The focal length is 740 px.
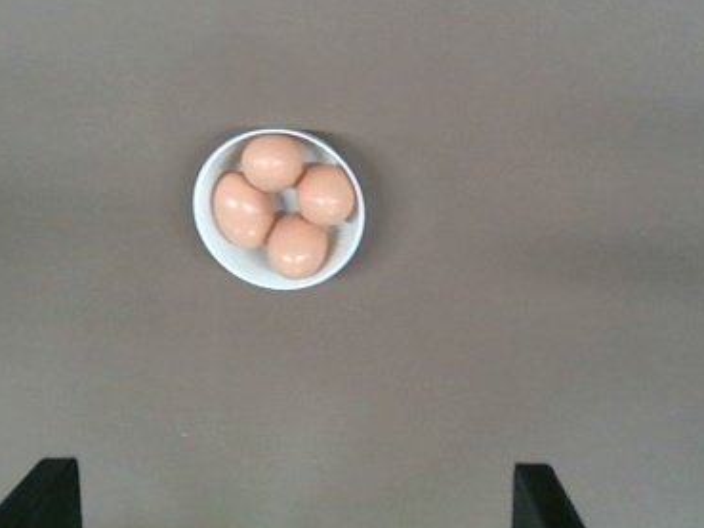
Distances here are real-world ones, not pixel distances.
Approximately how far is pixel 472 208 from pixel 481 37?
0.411ft

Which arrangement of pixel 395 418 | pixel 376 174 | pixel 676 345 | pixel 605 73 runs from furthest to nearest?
pixel 395 418 > pixel 676 345 > pixel 376 174 > pixel 605 73

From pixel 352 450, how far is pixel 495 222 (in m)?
0.240

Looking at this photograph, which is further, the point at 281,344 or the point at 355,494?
the point at 355,494

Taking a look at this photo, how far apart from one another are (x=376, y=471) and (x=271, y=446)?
0.094 metres

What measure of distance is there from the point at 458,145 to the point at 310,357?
21.3 centimetres

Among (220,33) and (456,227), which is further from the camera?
(456,227)

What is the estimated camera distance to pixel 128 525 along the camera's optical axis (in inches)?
27.71

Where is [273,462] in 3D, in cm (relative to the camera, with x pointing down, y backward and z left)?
(17.3, -66.0, 6.8)

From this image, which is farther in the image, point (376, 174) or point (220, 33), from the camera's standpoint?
point (376, 174)

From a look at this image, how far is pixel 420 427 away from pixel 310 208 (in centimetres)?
23.3

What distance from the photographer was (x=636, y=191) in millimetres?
531

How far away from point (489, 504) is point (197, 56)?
17.68 inches

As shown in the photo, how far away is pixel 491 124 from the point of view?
519mm

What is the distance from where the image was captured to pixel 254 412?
2.098ft

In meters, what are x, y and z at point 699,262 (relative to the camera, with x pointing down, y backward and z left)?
(-0.002, -0.550, -0.259)

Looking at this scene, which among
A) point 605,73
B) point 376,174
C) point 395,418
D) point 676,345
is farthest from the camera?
point 395,418

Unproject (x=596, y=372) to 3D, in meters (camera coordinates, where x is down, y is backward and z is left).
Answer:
(0.086, -0.597, -0.195)

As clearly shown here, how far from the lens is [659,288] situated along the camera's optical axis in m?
0.562

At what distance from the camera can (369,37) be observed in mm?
500

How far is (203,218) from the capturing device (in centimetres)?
52.5

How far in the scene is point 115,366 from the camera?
631 mm

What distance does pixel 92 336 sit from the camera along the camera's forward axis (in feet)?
2.035
